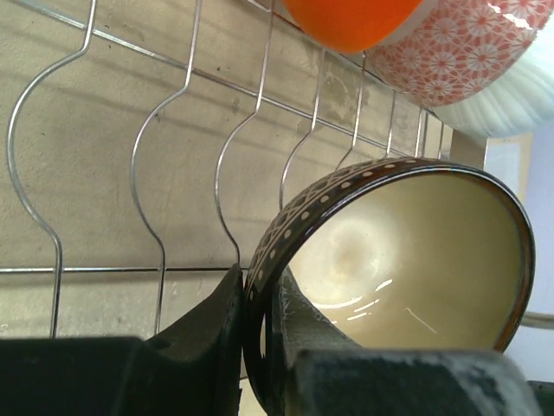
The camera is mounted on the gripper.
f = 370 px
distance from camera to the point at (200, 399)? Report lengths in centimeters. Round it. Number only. 6
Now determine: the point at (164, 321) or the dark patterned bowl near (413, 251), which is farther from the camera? point at (164, 321)
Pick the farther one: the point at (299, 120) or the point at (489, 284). point at (299, 120)
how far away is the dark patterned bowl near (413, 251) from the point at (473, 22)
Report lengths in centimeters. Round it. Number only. 11
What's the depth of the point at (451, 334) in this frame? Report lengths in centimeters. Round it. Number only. 16
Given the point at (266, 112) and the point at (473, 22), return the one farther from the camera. point at (266, 112)
